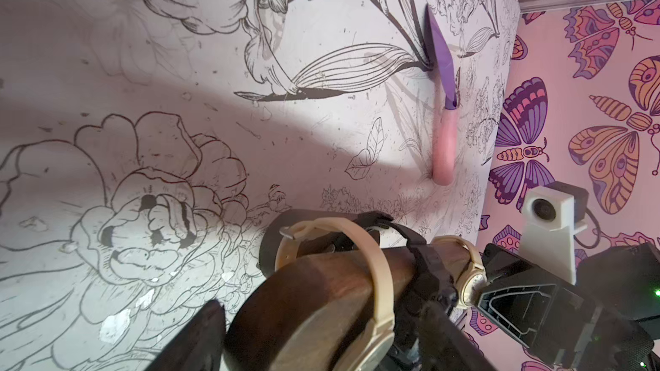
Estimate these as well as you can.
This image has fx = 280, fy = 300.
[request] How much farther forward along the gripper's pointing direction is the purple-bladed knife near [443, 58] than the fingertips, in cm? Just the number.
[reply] 26.0
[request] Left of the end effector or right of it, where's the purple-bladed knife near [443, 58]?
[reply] right
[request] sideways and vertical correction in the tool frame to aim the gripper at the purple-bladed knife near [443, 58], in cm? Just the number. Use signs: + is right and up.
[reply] [13.0, 3.7]
